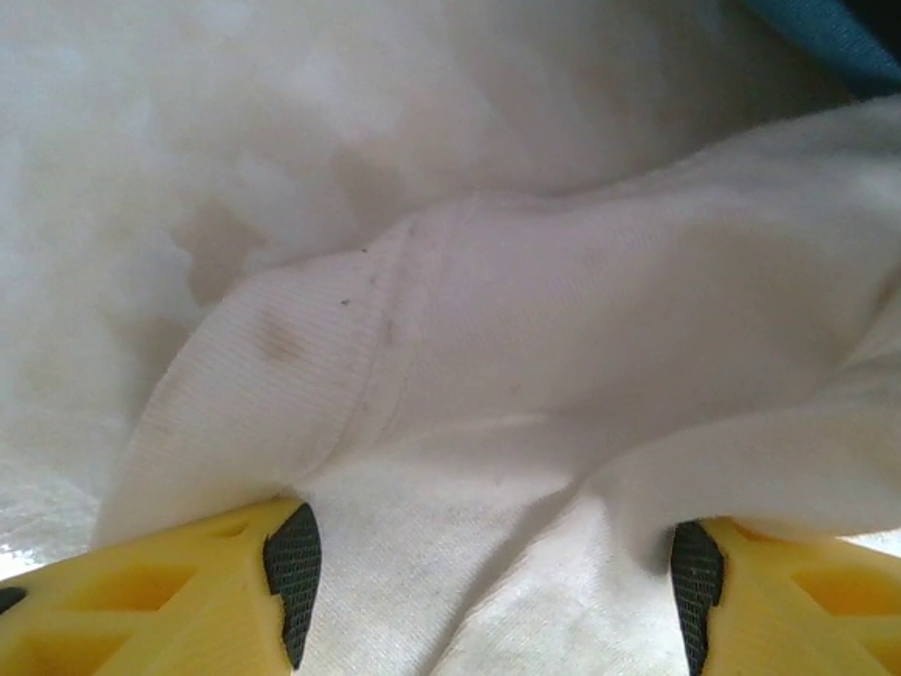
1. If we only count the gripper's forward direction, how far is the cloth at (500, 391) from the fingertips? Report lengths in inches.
0.5 inches
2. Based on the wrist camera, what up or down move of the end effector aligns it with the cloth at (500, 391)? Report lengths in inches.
Up by 0.7 inches
